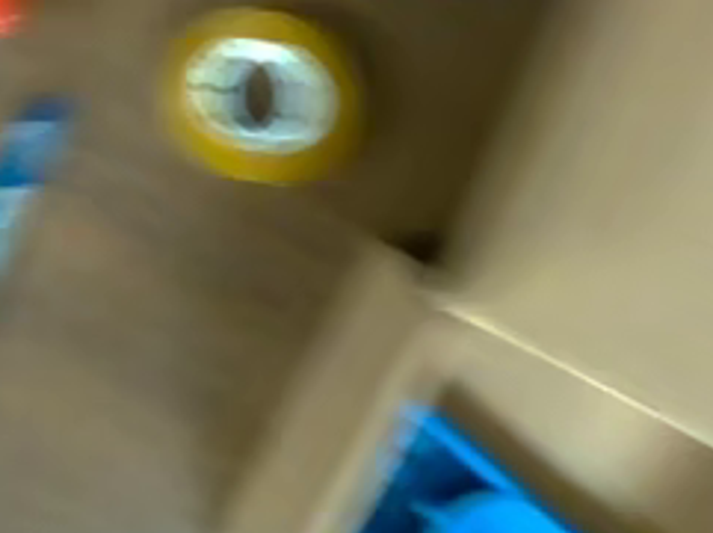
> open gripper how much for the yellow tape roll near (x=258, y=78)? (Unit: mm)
I'd estimate 64mm.
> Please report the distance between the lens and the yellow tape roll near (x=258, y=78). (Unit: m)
Looks like 0.314m.
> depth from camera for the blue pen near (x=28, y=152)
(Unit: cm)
Estimated at 32.2cm.
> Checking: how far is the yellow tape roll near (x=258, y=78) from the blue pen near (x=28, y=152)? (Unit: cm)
~8.1cm
